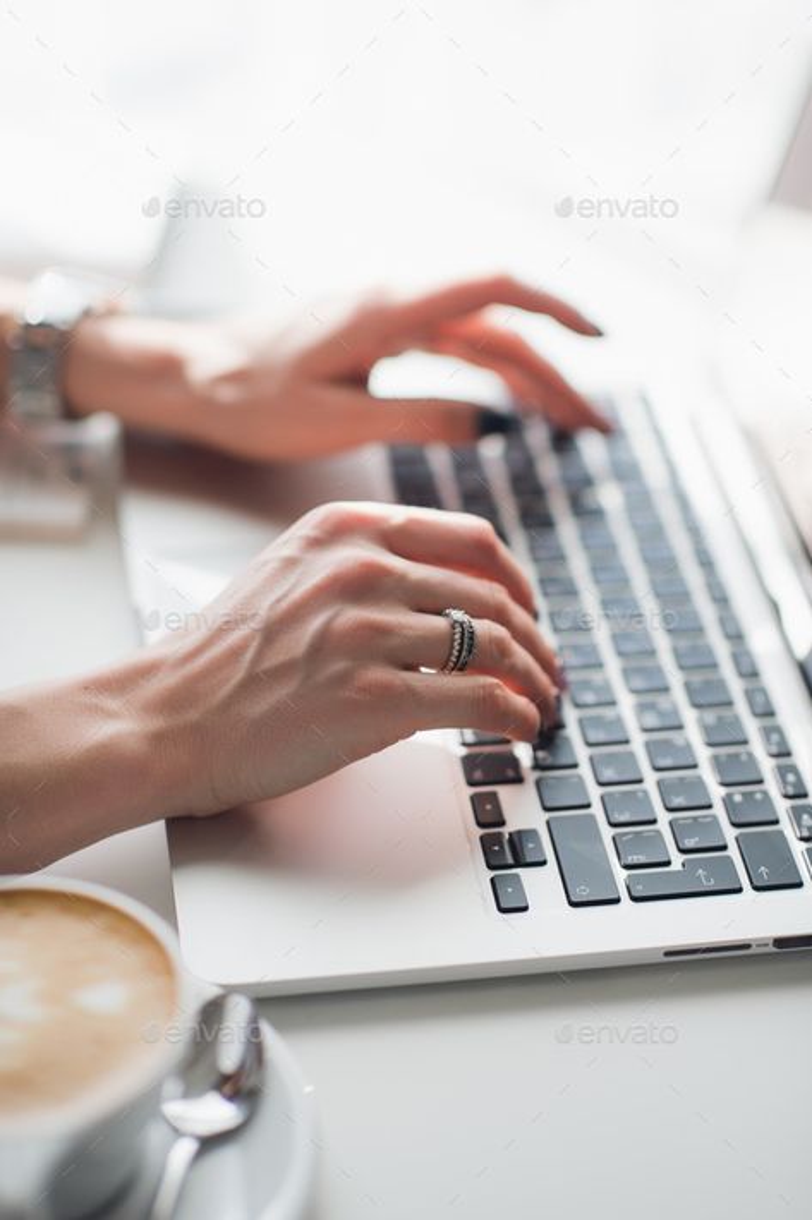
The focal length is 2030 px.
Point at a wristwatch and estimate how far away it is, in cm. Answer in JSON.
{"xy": [52, 337], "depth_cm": 77.0}
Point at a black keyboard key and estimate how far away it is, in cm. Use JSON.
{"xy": [687, 881], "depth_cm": 61.6}
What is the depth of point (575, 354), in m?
0.827
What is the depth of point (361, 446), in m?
0.754
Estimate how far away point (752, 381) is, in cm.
76.9
